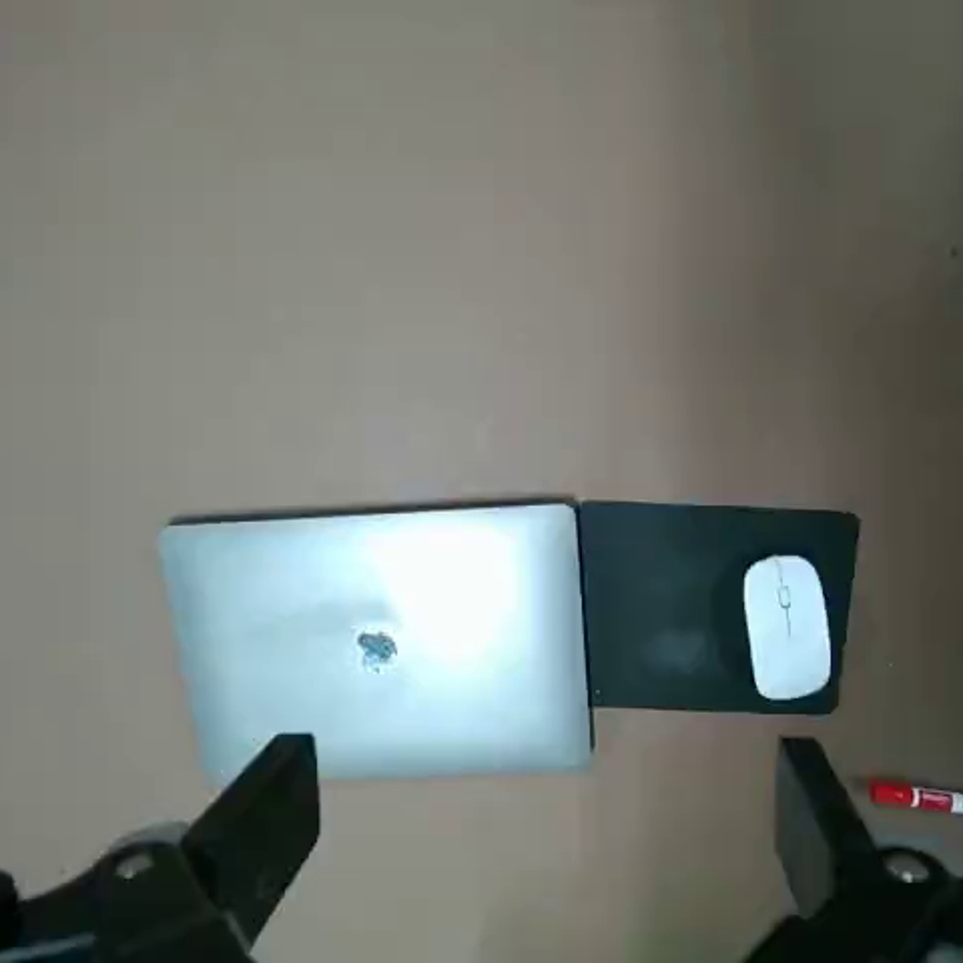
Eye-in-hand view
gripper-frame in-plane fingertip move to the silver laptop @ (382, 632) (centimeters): left: 15.5 / down: 10.6
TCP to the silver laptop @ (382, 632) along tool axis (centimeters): 40.9
